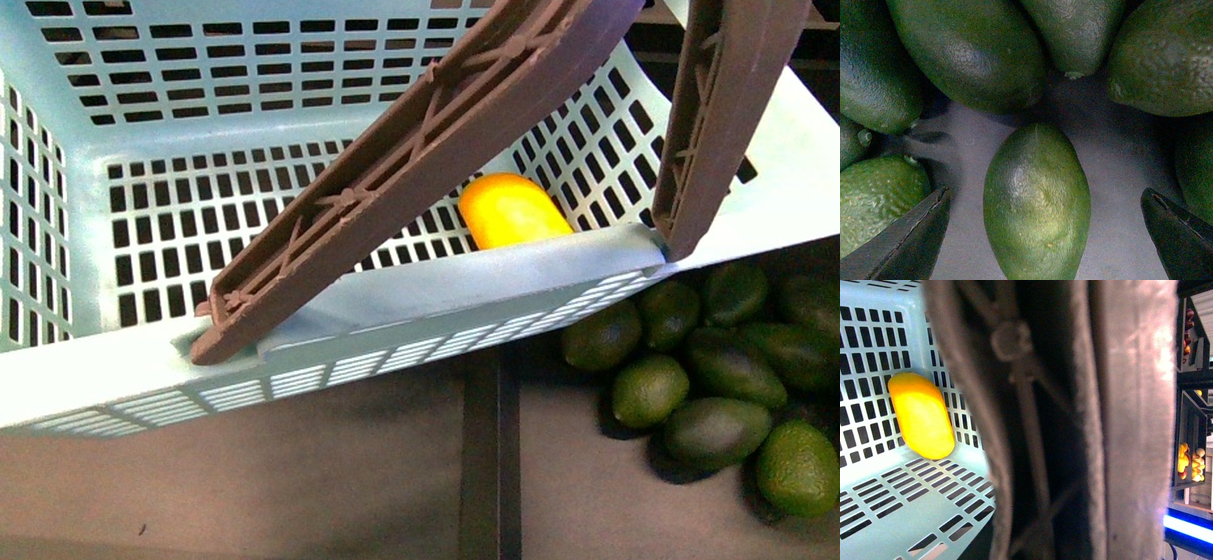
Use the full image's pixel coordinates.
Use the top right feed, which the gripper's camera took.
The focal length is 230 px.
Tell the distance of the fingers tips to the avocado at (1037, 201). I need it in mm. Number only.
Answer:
6
